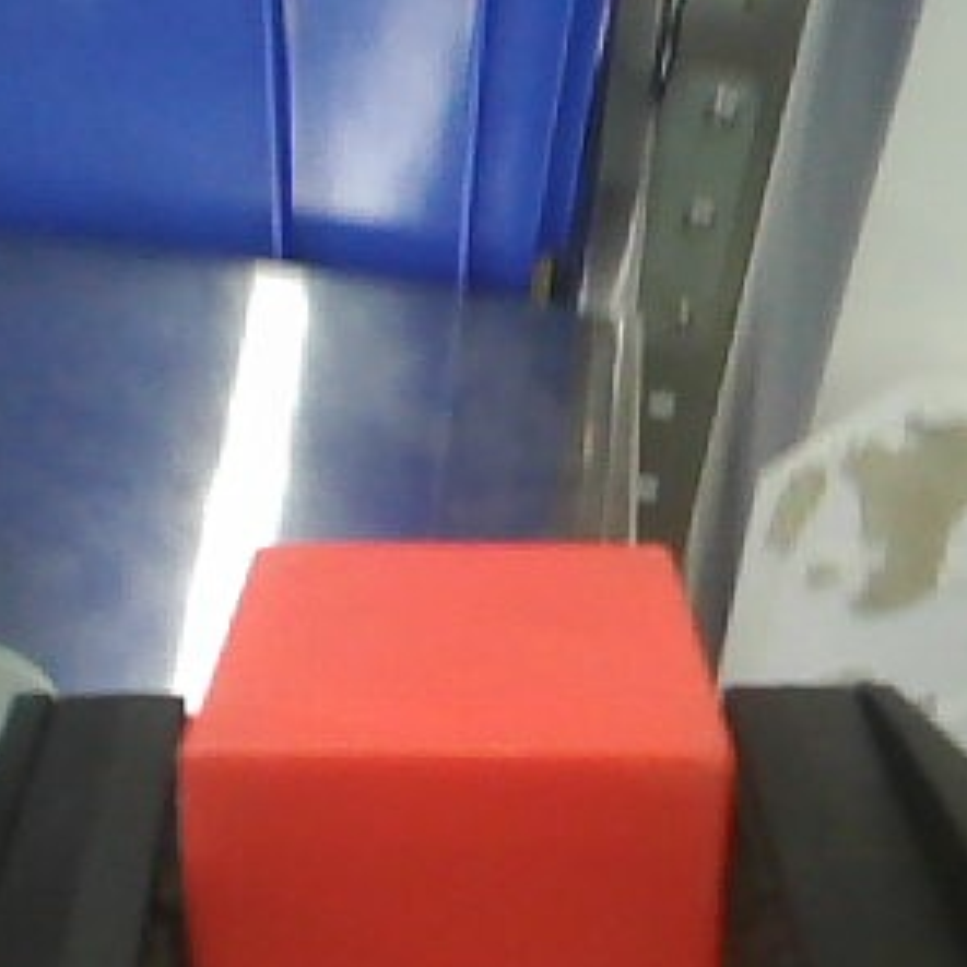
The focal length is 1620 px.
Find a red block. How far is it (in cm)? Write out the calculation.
Location: (457, 752)
Opposite edges: (184, 868), (721, 874)
Apparent size = √((721 - 184)² + (874 - 868)²) = 537 px
Real size ≈ 3.2 cm
Distance = focal length · real size / apparent size = 1620 · 3.2 / 537 = 9.7 cm
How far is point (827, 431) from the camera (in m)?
0.82
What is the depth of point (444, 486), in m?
0.47
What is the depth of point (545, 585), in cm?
11.8
